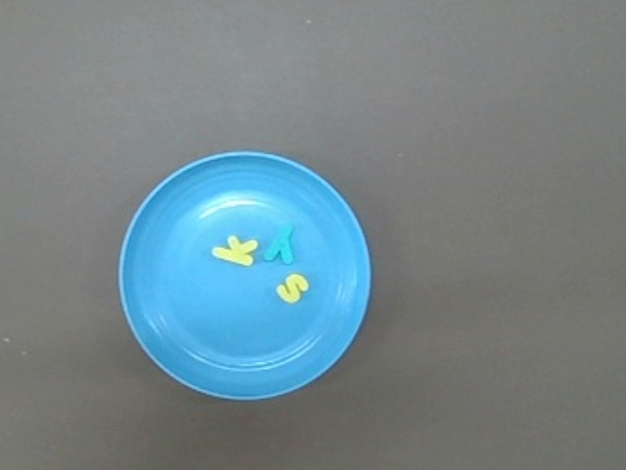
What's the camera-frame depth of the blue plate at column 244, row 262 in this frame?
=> about 562 mm
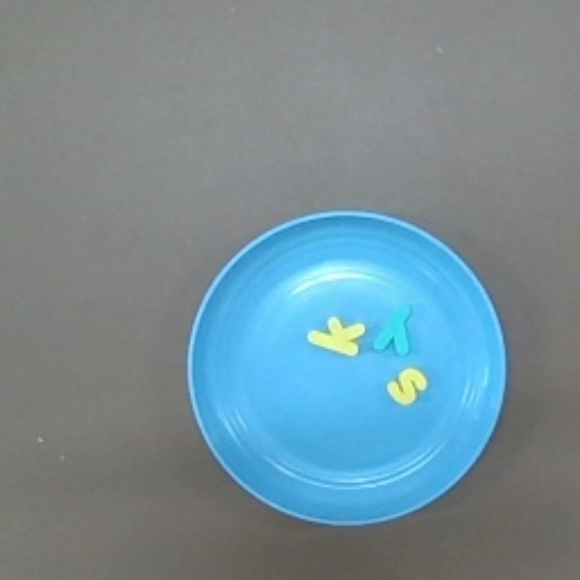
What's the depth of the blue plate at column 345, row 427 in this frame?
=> about 565 mm
